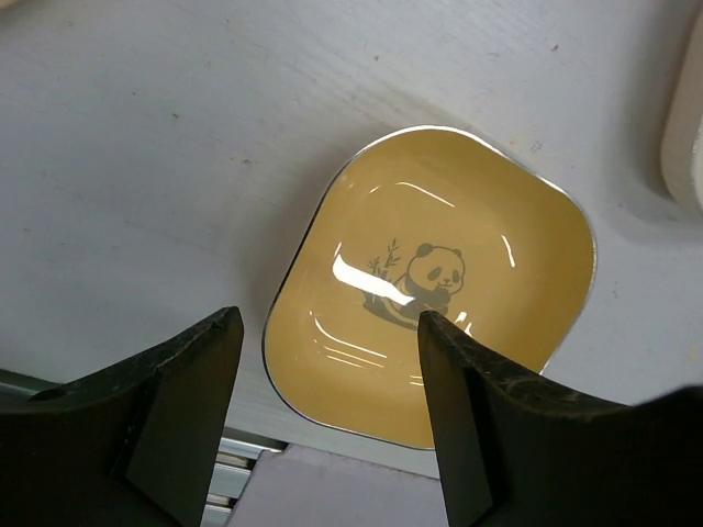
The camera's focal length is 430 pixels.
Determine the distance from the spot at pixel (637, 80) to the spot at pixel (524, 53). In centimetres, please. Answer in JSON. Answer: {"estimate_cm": 6.7}
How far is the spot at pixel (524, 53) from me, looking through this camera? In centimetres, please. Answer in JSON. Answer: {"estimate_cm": 20.0}
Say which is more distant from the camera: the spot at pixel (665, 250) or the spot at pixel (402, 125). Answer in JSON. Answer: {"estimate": "spot at pixel (665, 250)"}
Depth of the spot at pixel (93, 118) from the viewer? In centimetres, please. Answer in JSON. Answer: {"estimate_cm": 17.2}
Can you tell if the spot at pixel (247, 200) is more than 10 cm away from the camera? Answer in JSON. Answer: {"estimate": true}
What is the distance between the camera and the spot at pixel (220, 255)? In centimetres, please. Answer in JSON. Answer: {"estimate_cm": 20.1}
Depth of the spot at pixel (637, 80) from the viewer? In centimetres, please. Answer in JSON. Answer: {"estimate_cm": 21.6}
